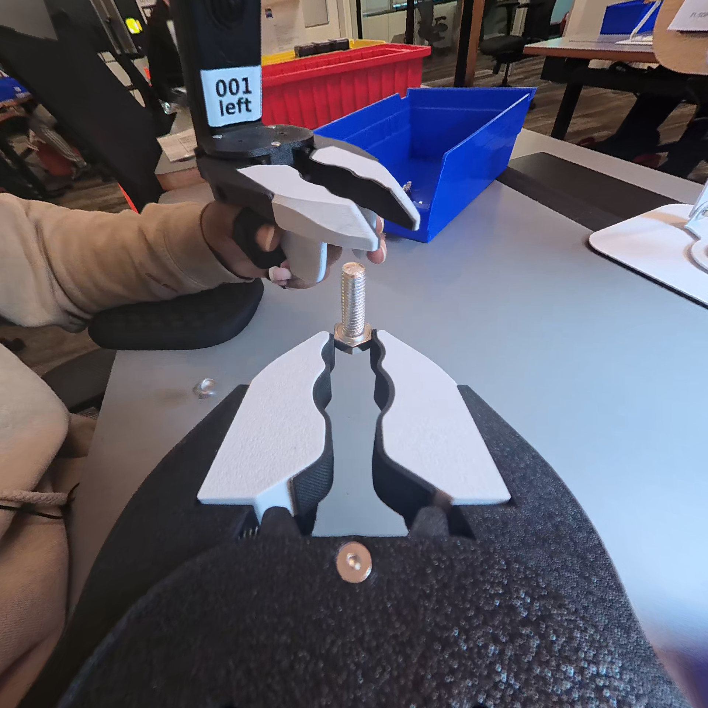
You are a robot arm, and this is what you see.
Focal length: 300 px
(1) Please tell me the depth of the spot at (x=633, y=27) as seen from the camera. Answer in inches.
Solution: Maybe 57.6 inches.
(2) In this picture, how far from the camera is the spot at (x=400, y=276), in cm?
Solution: That's 34.4 centimeters.
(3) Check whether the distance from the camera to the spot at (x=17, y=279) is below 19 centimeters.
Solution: no
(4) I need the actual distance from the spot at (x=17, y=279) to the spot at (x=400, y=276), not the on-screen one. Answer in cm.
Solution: Close to 37.4 centimeters.
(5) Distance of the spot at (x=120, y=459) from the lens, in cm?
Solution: I'd estimate 23.2 centimeters.
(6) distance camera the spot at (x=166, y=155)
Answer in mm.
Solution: Close to 695 millimeters.
